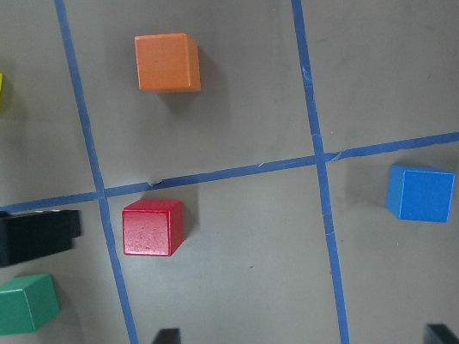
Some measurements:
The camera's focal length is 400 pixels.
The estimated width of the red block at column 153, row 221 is 61 mm.
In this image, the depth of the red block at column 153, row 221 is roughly 379 mm.
